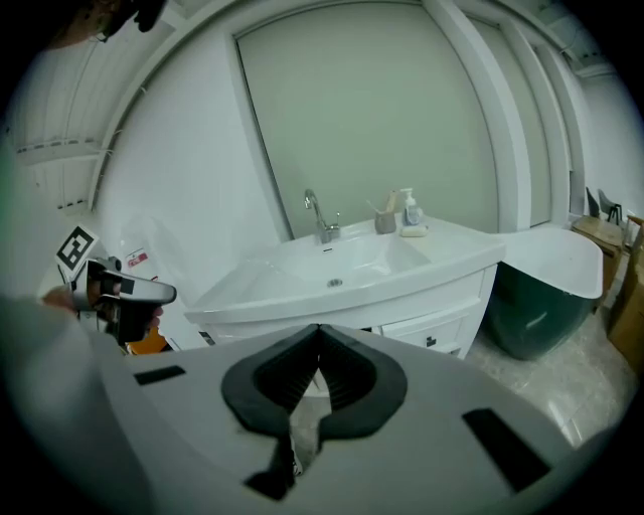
What's the distance to point (191, 246) from the camera position?
A: 23 inches
B: 37 inches
C: 14 inches
-> B
What's the distance to point (193, 311) from the camera position?
A: 2 inches
B: 8 inches
C: 16 inches
D: 4 inches
-> C
What's the distance to point (204, 264) from the camera position?
A: 39 inches
B: 20 inches
-> A
What's the distance to point (274, 203) from the camera position?
A: 23 inches
B: 33 inches
C: 48 inches
-> B
What's the distance to point (186, 211) from the camera position?
A: 17 inches
B: 137 inches
C: 33 inches
D: 68 inches
-> C
What's the distance to point (205, 263) from the camera position?
A: 19 inches
B: 38 inches
-> B
What distance is point (285, 241) from the camera at?
A: 35 inches
B: 57 inches
-> A
